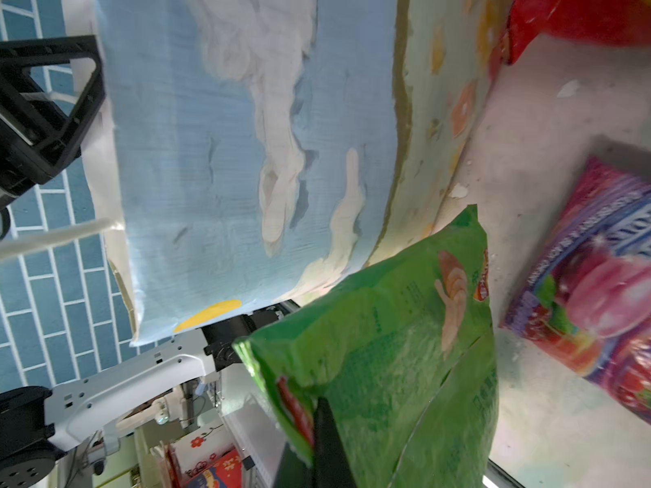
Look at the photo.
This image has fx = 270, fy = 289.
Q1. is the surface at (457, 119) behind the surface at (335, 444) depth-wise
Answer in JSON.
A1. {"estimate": true}

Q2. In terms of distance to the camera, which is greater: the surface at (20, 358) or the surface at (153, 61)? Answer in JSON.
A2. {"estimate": "surface at (20, 358)"}

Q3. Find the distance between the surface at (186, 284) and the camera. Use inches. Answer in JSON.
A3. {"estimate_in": 3.7}

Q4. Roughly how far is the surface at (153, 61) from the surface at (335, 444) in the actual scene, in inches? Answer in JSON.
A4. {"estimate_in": 4.1}

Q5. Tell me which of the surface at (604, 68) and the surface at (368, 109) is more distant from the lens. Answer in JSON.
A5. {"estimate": "surface at (604, 68)"}

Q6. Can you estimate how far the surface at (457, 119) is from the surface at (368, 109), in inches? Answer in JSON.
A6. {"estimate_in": 4.0}

